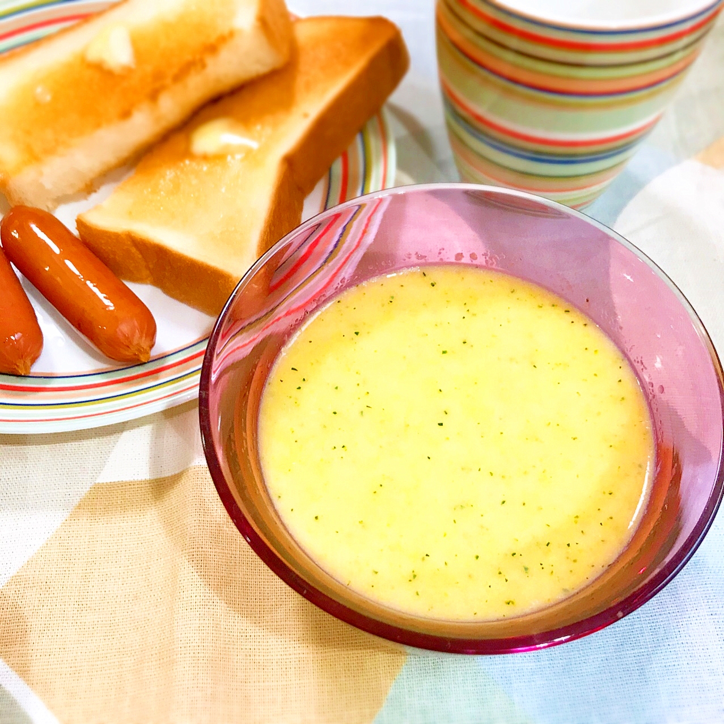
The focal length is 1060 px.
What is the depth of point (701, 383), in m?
0.267
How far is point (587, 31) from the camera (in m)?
0.251
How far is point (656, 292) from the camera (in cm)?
27.8
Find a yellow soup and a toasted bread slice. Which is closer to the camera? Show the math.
Yellow soup: pixel (456, 442), depth ~ 27.3 cm
Toasted bread slice: pixel (245, 165), depth ~ 32.2 cm
Depths: 27.3 < 32.2
Closer to the camera: yellow soup
